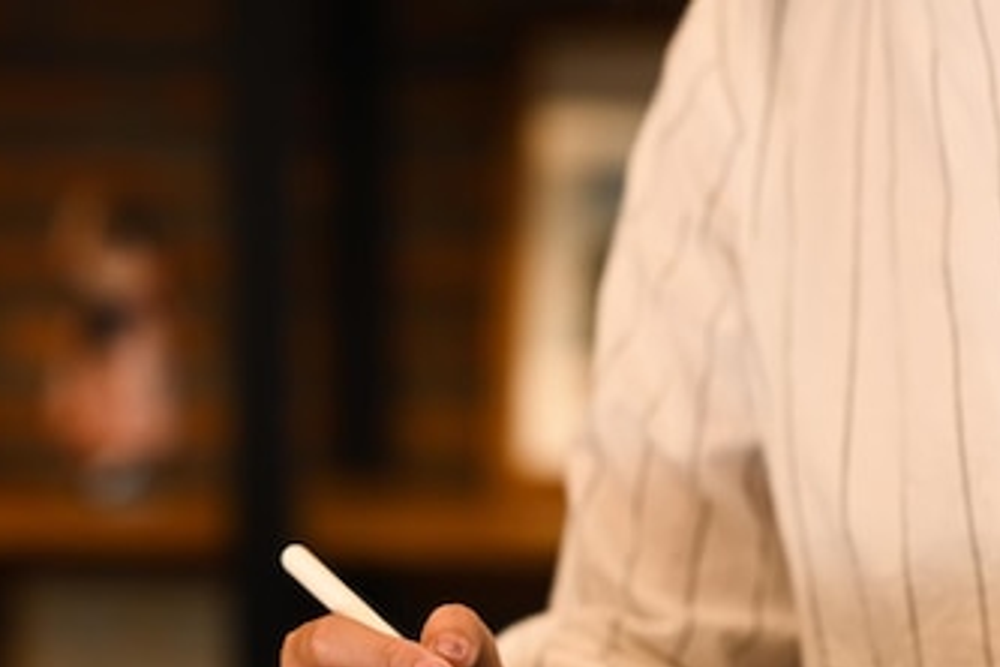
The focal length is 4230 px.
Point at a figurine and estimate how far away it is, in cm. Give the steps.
Location: (112, 350)
Edges: (97, 193), (118, 500)
Size in the image = √((118 - 97)² + (500 - 193)²) = 308 px
Real size ≈ 19.7 cm
Distance = focal length × real size / size in the image = 4230 × 19.7 / 308 = 270.6 cm
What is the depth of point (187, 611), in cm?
287.0
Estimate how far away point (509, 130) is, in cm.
271.6
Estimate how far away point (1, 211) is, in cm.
287.7
